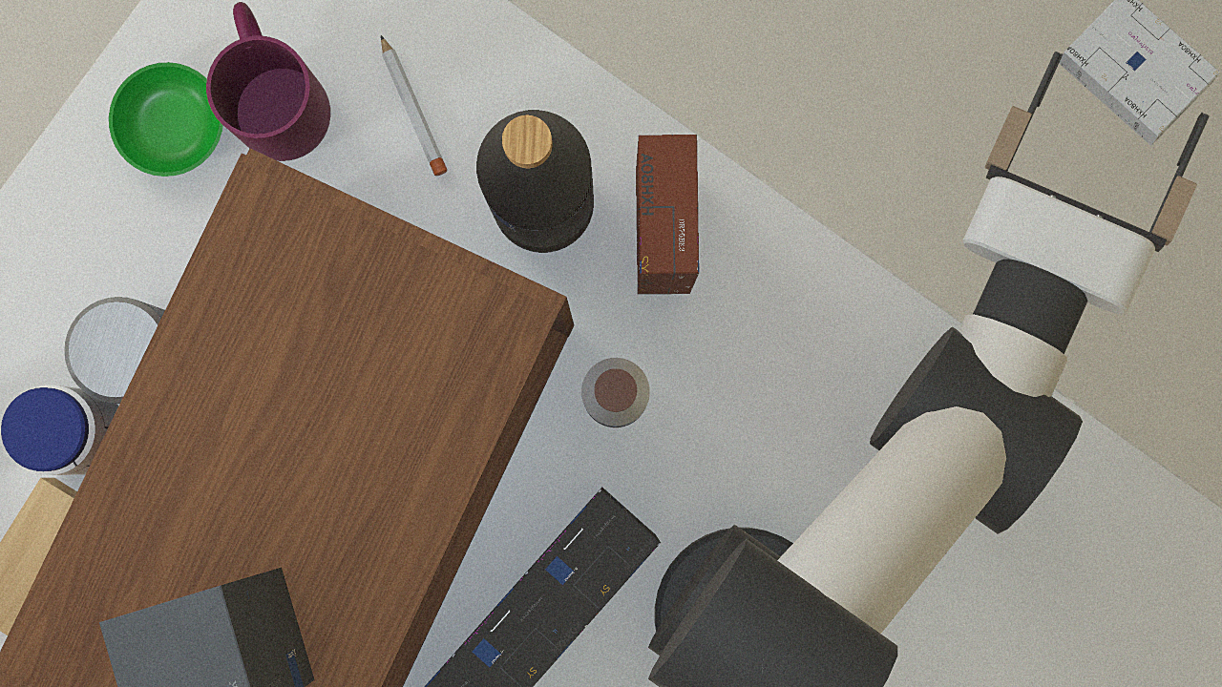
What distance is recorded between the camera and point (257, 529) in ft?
4.267

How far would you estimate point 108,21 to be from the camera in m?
2.504

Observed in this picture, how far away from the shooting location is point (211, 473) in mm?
1303

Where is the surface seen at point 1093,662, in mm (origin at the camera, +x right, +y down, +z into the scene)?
(356, 235, 1558)

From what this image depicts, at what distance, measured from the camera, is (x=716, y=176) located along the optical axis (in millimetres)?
1580

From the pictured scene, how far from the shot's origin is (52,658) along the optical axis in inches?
51.02

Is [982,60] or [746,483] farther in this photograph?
[982,60]

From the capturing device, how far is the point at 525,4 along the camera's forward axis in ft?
8.217

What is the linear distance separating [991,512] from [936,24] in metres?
1.195

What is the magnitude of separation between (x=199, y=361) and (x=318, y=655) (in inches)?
7.70

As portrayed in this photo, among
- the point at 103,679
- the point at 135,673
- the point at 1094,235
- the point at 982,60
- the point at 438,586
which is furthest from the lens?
the point at 982,60

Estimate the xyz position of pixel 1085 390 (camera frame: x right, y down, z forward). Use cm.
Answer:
(55.5, 5.5, 247.7)

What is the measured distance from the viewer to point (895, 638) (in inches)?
61.40

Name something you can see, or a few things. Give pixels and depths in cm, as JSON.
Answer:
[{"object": "jar", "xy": [55, 429], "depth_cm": 144.5}]

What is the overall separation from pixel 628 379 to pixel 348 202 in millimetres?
261

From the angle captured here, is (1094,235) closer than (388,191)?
Yes

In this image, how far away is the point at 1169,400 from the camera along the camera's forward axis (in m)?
2.476

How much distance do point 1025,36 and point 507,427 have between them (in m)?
1.179
